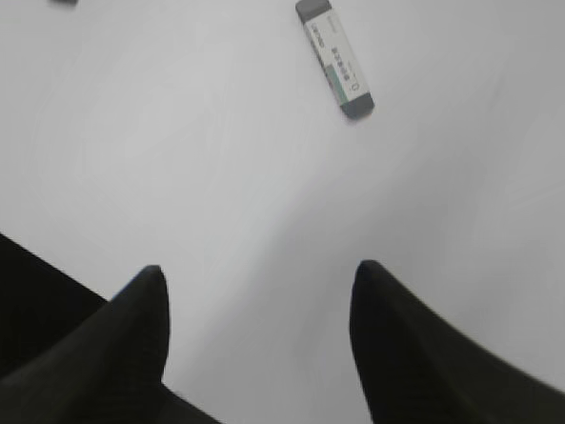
How far above or below the gripper's pointing line is the eraser seen at column 318, row 17 in the wrist camera image? Answer: up: 2.4 inches
The eraser seen at column 318, row 17 is to the right of the end effector, true? Return a boolean. Answer: true
How far past the fingertips, in the pointing direction, is the eraser seen at column 318, row 17? Answer: 5.8 inches
